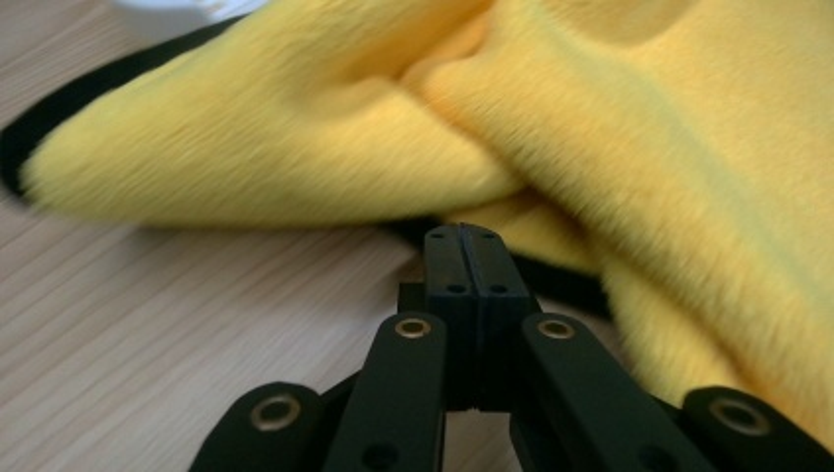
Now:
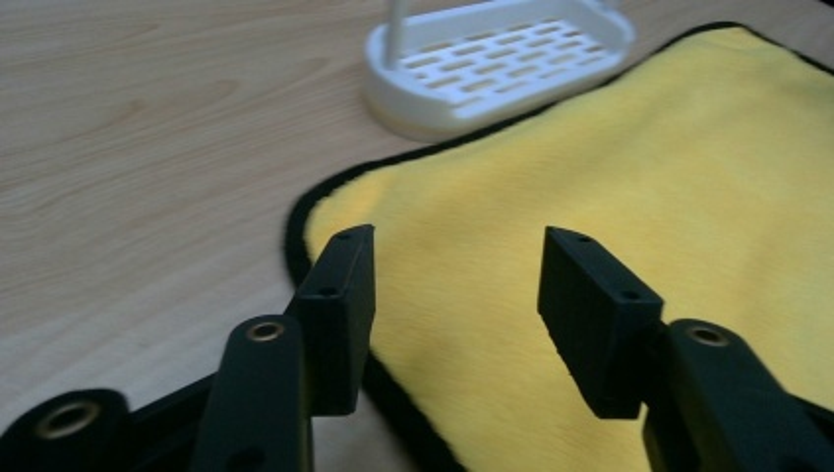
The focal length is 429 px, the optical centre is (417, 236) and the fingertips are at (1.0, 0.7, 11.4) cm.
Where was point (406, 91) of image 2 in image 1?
[154, 9]
